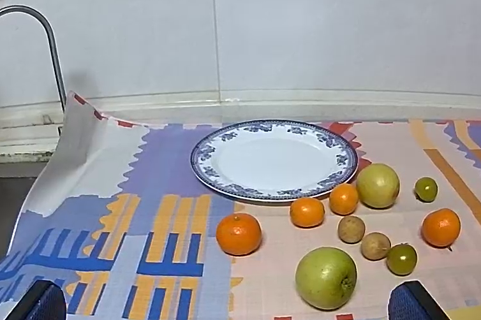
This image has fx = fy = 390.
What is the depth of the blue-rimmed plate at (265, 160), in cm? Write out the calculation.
Actual size: about 21.7 cm
Edge pixels: (191, 161), (357, 161)
Size in the image = 357 - 191 = 166 px
Depth = focal length * actual size / size in the image = 390 * 21.7 / 166 = 51.0 cm
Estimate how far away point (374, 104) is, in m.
0.592
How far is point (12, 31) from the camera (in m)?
0.570
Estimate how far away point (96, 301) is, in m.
0.317
